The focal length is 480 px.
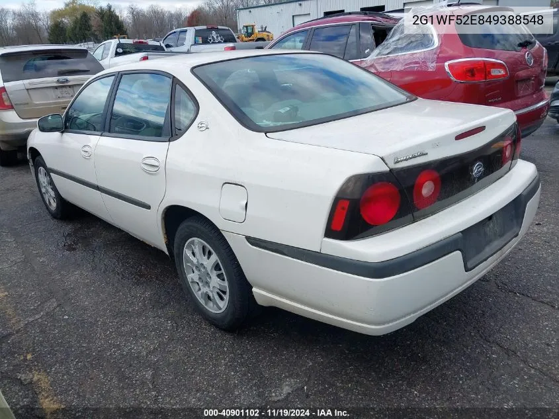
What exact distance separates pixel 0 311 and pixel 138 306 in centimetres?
94

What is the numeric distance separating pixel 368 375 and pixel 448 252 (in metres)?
0.75

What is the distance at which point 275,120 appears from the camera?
8.32ft

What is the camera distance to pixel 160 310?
3047 mm

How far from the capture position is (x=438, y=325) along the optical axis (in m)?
2.64

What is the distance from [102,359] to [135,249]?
153 centimetres

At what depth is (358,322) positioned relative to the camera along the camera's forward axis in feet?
6.51

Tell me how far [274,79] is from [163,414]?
75.4 inches

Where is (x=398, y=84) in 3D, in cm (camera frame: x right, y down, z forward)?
(132, -139, 534)

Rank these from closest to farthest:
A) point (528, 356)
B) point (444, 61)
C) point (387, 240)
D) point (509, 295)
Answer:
point (387, 240), point (528, 356), point (509, 295), point (444, 61)

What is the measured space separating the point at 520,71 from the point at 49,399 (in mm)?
4761

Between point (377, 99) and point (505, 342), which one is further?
point (377, 99)

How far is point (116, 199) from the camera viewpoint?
10.8 ft

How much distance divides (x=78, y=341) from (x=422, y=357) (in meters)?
1.91

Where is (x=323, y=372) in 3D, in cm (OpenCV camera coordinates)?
(22, 80, 236)

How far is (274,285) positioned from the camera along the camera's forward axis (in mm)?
2229

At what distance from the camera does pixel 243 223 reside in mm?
2248

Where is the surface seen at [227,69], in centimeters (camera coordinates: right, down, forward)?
(-31, -85, 291)

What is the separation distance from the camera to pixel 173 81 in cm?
288

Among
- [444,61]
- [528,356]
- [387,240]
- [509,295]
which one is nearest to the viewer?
[387,240]

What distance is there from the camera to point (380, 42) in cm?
649

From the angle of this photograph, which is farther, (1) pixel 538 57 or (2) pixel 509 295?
(1) pixel 538 57
